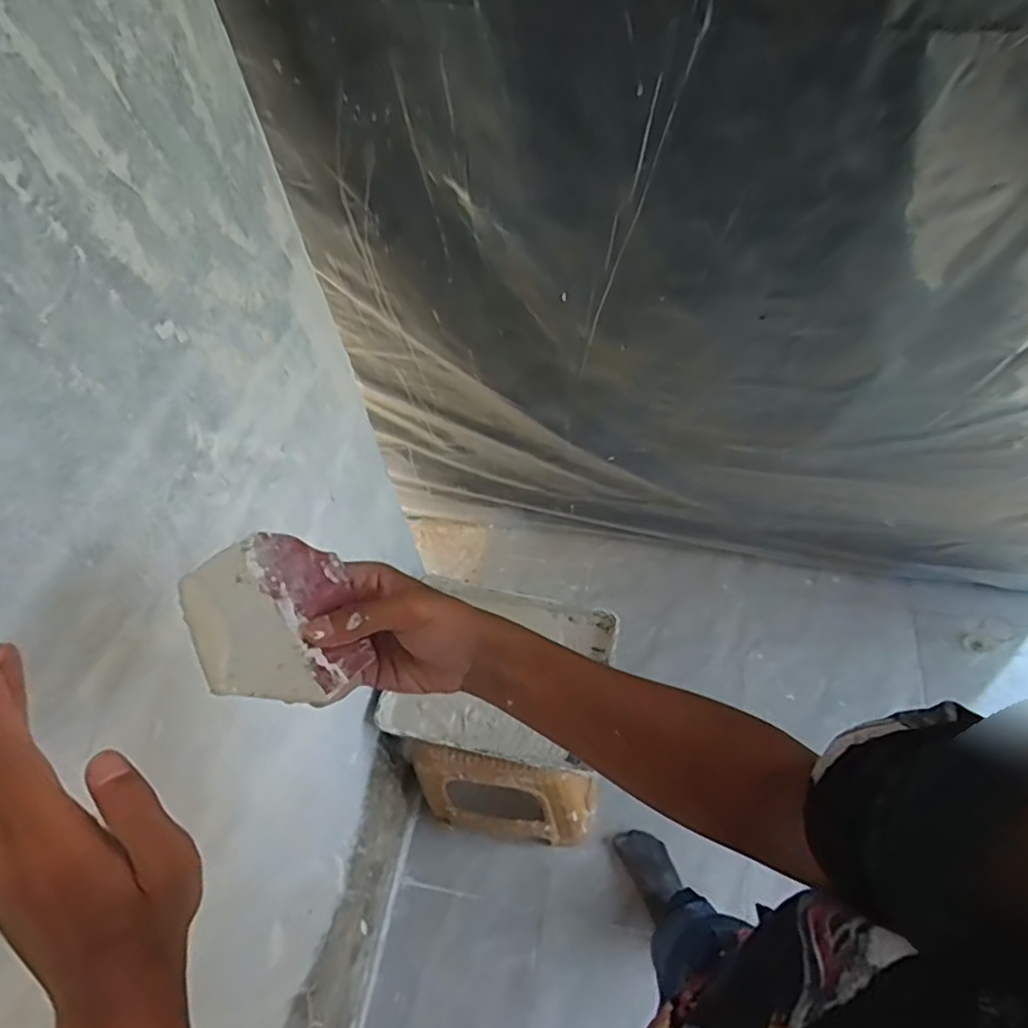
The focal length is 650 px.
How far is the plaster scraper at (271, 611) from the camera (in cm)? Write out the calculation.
Opposite edges: (193, 646), (372, 646)
True span ≈ 9.9 cm
Span in the image = 372 - 193 = 179 px
Distance = focal length * true span / span in the image = 650 * 9.9 / 179 = 35.9 cm
